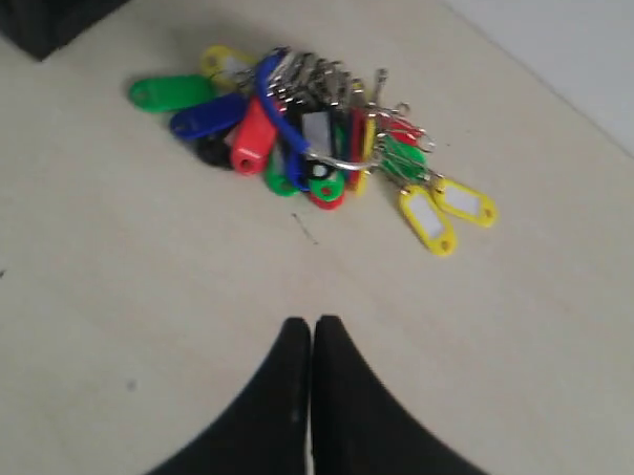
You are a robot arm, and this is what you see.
Depth-wise, of point (518, 441) and point (272, 423), the nearer is point (272, 423).
Measured in 3D, the distance from point (518, 441) to point (272, 423) is 27.6 centimetres.
The distance of point (559, 368) from point (113, 424) is about 26.1 centimetres.
The camera's distance to point (469, 101) is greater than its distance to point (113, 424) by 15.1 centimetres.
In this image, the depth of point (439, 417) is roughly 28.9 centimetres.
Weighing point (559, 368) against point (63, 340) for camera distance, the nearer is point (63, 340).
Straight-line distance, point (439, 417) to point (469, 101): 22.3 centimetres.
